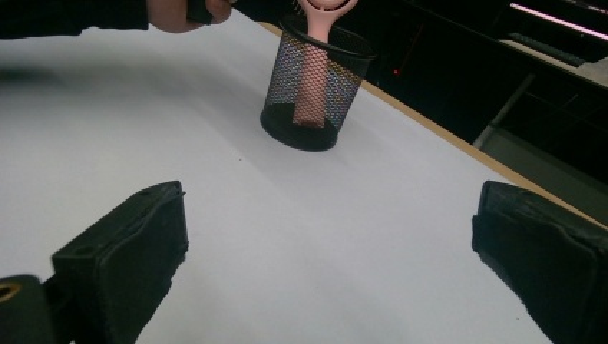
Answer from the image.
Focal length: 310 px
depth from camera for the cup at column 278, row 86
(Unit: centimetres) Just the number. 28.0
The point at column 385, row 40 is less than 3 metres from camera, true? yep
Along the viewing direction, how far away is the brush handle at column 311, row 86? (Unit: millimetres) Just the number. 263
